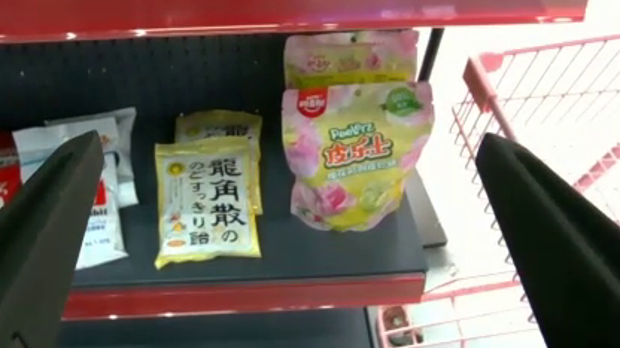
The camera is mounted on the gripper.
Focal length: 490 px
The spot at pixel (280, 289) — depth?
0.618m
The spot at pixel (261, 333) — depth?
0.961m
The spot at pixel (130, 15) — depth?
0.274m
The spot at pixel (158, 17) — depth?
0.278m
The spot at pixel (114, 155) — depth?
0.640m
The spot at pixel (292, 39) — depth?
0.595m
